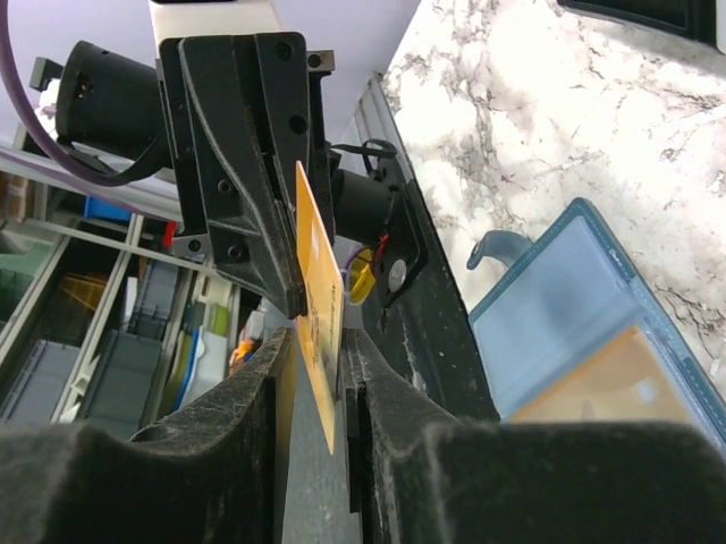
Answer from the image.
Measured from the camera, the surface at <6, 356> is 76.2 in away.
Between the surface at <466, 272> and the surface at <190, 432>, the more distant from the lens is the surface at <466, 272>.
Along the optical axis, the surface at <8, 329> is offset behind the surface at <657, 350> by 71.5 in.
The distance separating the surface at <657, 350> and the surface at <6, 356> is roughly 93.4 in.
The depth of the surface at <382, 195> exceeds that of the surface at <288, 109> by 10.5 in.
